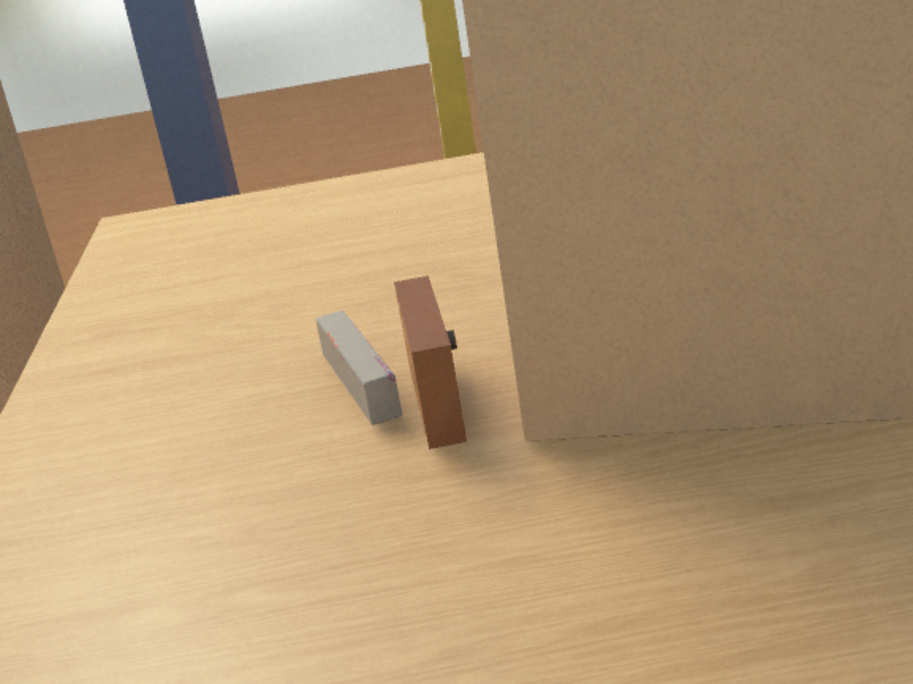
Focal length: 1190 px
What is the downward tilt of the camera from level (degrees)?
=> 26
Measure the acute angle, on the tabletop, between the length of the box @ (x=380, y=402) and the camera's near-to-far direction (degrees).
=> 17
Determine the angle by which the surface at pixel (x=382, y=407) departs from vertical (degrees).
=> 0
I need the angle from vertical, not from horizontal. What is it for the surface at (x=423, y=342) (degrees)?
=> 88
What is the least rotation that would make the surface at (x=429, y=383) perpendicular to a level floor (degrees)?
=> 0
